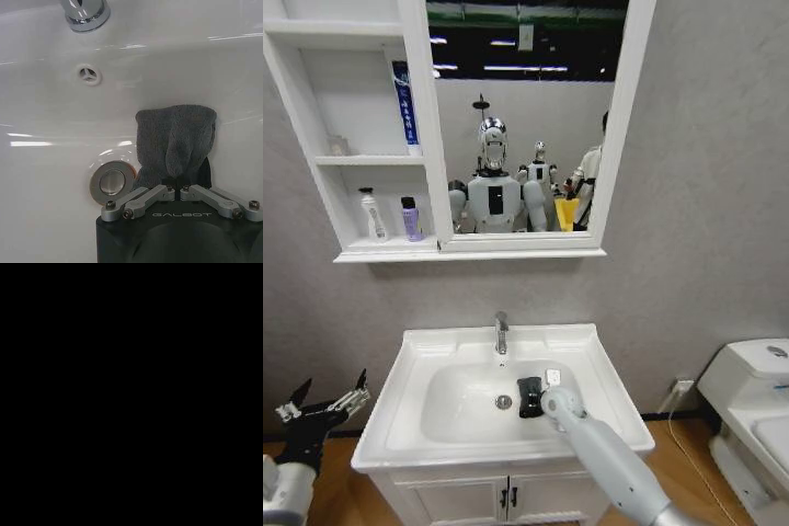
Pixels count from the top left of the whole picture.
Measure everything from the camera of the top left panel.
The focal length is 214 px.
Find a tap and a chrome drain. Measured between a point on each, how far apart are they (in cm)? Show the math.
Tap: pixel (85, 12), depth ≈ 21.0 cm
Chrome drain: pixel (110, 182), depth ≈ 26.4 cm
Offset in the image plane ≈ 18.2 cm
Depth offset = 26.4 - 21.0 = 5.4 cm
Straight-line distance = √(offset in the image plane² + depth offset²) = √(18.2² + 5.4²) = 19.0 cm
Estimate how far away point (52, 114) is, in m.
0.257
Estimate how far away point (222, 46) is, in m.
0.191
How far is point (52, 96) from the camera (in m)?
0.240
